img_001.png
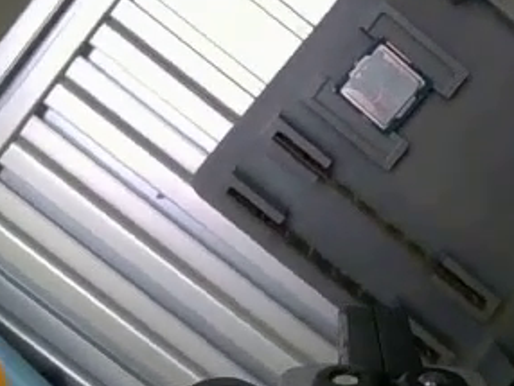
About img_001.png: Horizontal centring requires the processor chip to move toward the left.
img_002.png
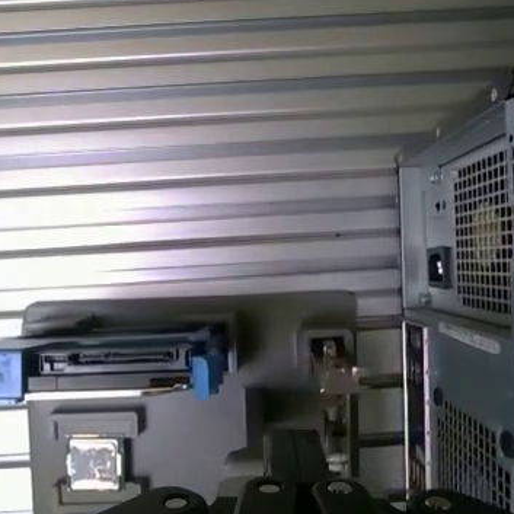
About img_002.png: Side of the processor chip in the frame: left.
